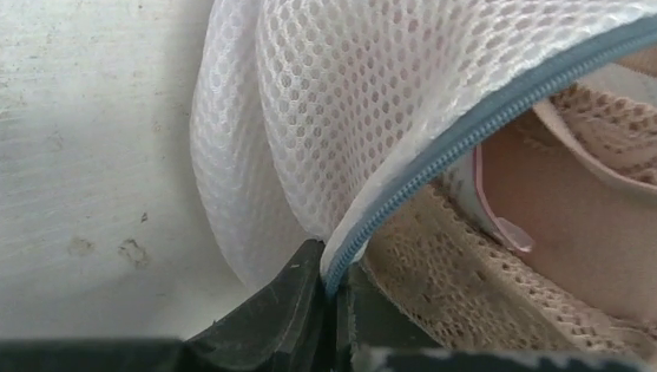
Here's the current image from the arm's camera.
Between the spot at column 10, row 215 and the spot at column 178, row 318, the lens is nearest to the spot at column 10, row 215.
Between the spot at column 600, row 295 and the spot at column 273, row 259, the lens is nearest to the spot at column 600, row 295.
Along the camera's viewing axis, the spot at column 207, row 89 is 15 cm out.
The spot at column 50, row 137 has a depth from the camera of 15 cm.
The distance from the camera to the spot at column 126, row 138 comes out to 16 cm.
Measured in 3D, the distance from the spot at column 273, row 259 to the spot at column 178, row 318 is 4 cm.
